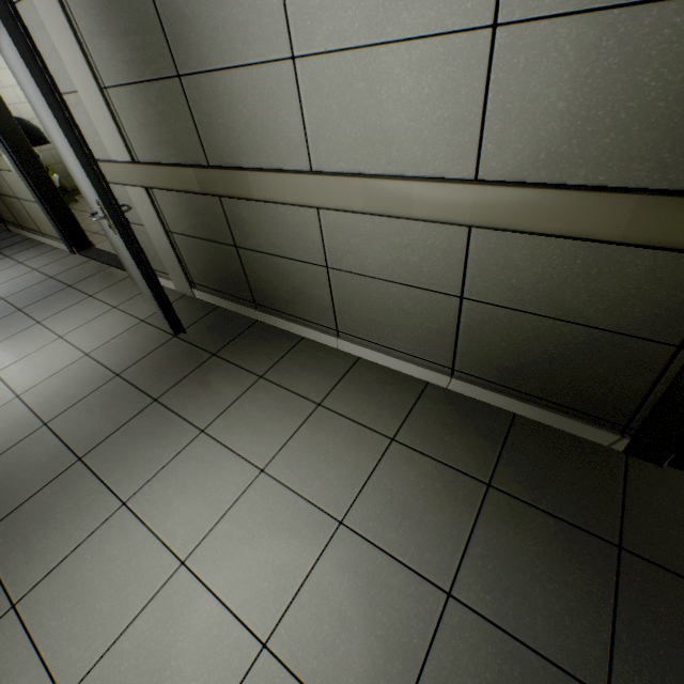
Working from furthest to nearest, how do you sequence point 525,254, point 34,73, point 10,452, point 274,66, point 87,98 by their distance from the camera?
point 87,98
point 10,452
point 34,73
point 274,66
point 525,254

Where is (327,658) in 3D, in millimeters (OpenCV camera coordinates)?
(-51, 1113, 1201)

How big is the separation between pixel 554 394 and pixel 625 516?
555mm

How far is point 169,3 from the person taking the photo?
1.62 metres

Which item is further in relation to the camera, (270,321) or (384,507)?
(270,321)

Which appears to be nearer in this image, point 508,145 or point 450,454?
point 508,145

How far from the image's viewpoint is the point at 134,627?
1.34 m

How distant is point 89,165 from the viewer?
1.98 meters

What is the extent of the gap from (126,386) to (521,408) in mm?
2554

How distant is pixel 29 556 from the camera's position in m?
1.59

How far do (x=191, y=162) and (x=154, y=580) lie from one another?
229 cm

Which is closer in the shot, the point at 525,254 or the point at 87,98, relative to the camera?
the point at 525,254

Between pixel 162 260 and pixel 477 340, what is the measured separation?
9.38 feet

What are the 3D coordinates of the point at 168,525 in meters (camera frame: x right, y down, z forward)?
(-0.83, 0.87, 1.63)

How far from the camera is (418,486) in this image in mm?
1630

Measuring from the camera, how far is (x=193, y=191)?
2285mm

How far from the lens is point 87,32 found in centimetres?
203

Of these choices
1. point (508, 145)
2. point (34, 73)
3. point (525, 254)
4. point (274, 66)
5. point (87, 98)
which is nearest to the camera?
point (508, 145)

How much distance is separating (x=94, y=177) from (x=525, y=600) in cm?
297

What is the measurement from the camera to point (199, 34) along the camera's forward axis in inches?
63.9

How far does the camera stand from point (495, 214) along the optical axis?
1312mm

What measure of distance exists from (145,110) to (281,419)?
2105mm

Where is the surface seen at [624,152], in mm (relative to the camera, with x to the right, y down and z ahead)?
(863, -579, 1044)
